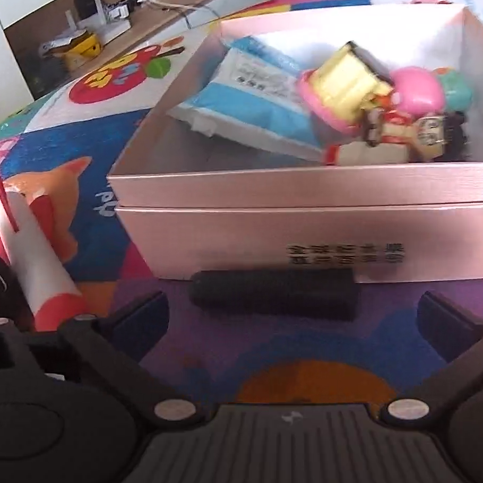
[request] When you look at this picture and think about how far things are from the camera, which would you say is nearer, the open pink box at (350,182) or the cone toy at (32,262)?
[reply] The open pink box.
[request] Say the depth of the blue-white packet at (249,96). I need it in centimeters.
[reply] 21.7 centimeters.
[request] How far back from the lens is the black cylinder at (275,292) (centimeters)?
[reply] 16.4 centimeters.
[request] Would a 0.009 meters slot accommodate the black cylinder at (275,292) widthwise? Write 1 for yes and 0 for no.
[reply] 0
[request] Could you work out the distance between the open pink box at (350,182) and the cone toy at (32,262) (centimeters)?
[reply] 17.3 centimeters.
